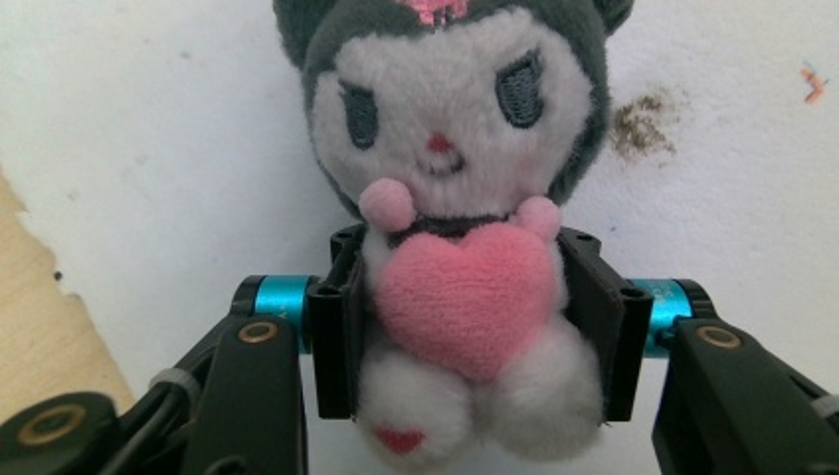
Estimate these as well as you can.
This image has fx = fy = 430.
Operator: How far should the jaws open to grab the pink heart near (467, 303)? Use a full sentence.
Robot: Measured across, the pink heart near (467, 303) comes to 2.6 cm.
